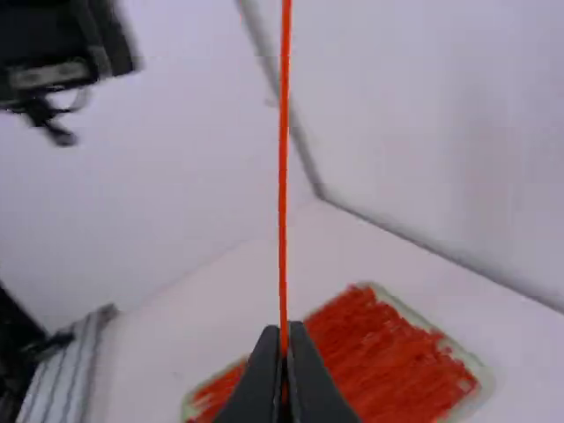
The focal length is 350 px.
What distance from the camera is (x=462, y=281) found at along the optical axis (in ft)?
1.78

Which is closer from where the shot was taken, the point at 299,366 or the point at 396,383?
the point at 299,366

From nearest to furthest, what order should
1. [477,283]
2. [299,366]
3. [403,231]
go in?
[299,366] → [477,283] → [403,231]

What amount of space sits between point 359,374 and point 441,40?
44.4cm

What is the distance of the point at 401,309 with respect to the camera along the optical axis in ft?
1.76

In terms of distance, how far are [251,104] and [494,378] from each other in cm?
75.2

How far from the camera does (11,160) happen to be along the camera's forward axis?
0.72 metres

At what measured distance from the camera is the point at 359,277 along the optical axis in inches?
25.50

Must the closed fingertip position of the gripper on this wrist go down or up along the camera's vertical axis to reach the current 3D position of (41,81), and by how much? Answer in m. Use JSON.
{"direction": "up", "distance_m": 0.116}

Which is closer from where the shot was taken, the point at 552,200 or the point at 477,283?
the point at 552,200

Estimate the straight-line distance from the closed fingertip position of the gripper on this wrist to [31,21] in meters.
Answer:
0.23

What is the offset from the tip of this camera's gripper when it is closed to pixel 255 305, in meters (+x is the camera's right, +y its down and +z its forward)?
(-0.057, 0.146, 0.601)

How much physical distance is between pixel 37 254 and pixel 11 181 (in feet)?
0.56

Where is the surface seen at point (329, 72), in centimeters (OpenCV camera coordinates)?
(9.0, -28.1, 67.7)

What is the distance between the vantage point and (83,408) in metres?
0.59

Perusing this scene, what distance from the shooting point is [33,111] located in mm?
273

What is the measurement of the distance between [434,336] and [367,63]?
435 millimetres

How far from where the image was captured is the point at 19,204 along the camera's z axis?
74.6 cm

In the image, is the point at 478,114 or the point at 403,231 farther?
the point at 403,231

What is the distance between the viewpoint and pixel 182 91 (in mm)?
812

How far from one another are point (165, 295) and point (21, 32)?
756 millimetres

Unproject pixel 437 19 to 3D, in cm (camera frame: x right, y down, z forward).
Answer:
(19.0, -24.0, 42.0)

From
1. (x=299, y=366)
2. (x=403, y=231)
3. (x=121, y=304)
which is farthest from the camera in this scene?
(x=121, y=304)

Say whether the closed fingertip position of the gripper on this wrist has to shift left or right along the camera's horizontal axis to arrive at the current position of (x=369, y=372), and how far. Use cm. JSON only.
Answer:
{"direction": "right", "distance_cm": 11.5}

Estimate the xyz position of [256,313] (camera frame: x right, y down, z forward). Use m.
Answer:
(-0.051, 0.190, 0.671)

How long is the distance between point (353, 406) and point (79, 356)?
1.939 feet

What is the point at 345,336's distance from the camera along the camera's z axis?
1.728 feet
